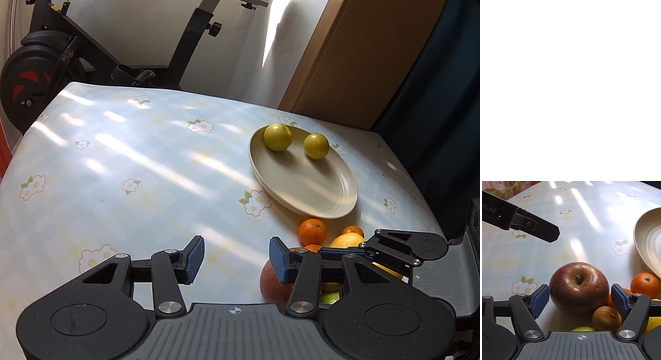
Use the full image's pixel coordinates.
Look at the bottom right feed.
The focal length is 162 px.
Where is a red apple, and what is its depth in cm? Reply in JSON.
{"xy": [579, 287], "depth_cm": 13.6}
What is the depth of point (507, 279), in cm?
24.1
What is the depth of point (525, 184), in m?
0.78
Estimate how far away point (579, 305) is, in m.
0.13
